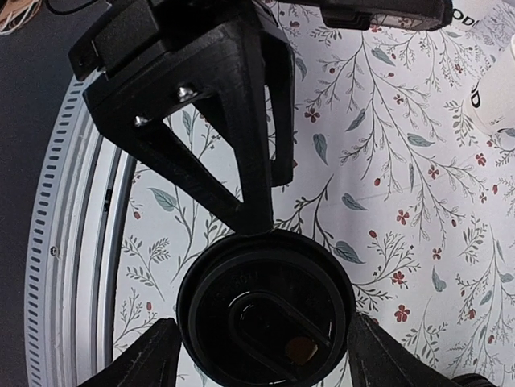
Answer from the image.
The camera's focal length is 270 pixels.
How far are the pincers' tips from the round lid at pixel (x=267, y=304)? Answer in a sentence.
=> Distance from the claw tips to the round lid at pixel (x=267, y=304) is estimated at 0.8 in.
